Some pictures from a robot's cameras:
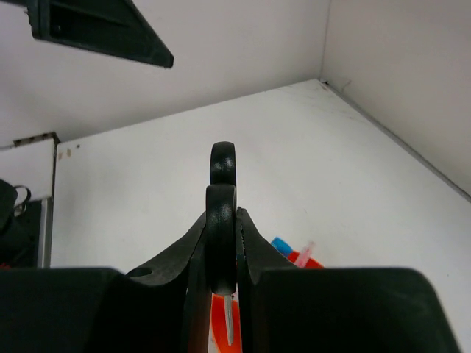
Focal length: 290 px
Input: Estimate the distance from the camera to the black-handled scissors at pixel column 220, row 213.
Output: Estimated at 10.9 centimeters.
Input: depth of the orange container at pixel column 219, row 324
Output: Its depth is about 30.5 centimeters.
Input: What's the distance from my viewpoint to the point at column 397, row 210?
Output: 50.0 centimeters from the camera.
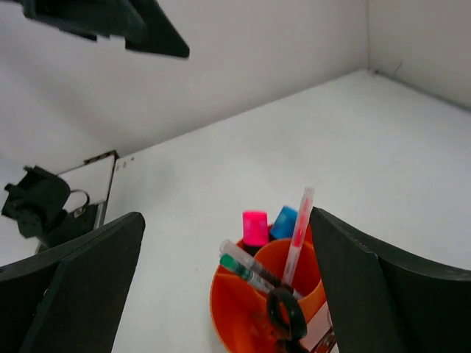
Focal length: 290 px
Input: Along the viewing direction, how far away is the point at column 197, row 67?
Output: Around 71.0 centimeters.
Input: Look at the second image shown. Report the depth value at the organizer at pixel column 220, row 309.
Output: It's about 25.8 centimeters away.
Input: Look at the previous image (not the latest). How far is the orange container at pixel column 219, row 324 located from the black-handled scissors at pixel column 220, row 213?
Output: Around 24.1 centimeters.
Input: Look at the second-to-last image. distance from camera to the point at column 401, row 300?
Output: That's 3.1 centimeters.
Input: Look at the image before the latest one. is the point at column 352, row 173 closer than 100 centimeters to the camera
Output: yes
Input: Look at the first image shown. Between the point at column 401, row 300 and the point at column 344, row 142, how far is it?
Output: roughly 64.2 centimeters
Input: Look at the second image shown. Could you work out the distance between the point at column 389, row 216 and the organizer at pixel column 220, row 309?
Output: They're about 26.7 centimeters apart.
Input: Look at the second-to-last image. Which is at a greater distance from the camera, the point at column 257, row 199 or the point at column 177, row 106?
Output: The point at column 177, row 106, by depth.
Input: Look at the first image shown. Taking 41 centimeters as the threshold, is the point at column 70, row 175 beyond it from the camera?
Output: yes
